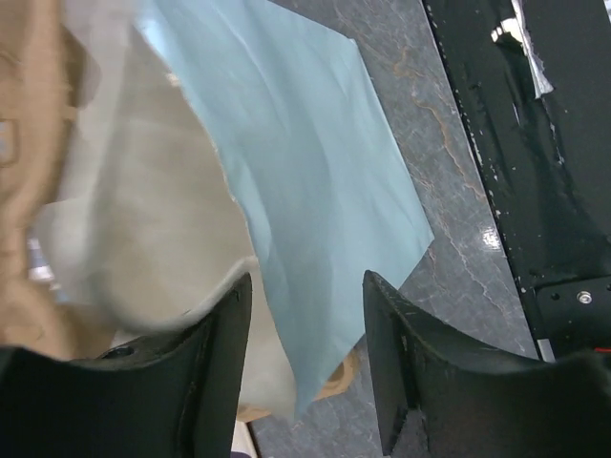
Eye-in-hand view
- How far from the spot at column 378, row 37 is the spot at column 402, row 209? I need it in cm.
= 16.4
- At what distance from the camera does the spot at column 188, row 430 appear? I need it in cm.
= 7.6
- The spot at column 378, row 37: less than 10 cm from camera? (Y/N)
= N
